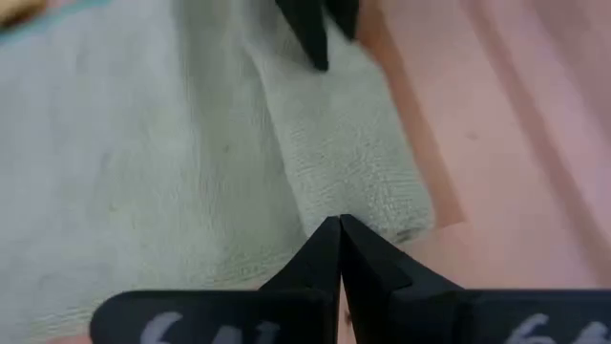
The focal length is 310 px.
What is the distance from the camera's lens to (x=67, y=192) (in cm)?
16.3

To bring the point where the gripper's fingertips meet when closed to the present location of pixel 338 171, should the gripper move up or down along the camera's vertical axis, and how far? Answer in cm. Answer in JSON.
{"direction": "up", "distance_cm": 2.0}

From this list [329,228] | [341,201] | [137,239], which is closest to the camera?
[329,228]

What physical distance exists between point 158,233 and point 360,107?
11.2 centimetres

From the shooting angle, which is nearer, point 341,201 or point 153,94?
point 341,201

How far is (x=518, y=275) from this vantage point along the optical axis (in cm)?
11.4

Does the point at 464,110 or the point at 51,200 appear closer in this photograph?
the point at 464,110

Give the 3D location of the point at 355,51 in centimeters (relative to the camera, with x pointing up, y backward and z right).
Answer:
(5.7, -14.2, 2.2)

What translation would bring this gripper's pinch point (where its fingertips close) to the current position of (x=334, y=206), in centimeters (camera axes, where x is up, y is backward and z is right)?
(0.6, -1.6, 0.1)

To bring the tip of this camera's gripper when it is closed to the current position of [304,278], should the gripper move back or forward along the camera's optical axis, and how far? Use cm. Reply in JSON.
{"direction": "back", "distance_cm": 4.7}

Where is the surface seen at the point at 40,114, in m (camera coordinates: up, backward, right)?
(0.035, -0.178, -0.156)

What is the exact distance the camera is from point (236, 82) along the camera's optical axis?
0.517ft

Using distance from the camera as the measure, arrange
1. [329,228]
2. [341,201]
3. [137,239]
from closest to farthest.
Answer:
[329,228]
[341,201]
[137,239]

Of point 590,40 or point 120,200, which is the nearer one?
point 590,40

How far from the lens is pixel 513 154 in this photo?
0.407 feet

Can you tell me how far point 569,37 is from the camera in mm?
131

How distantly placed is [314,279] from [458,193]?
8.8cm

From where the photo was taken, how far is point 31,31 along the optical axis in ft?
0.628

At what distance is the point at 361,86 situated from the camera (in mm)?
137

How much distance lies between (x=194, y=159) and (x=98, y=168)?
5.7cm

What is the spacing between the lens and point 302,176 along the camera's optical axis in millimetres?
132

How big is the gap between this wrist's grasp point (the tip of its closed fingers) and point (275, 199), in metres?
0.039

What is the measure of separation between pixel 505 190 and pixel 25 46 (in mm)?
275

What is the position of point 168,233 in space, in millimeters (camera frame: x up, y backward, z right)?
(-28, -147, -67)

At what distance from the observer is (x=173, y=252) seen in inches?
5.66

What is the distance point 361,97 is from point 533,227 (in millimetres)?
85

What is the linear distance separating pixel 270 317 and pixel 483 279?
0.109 metres
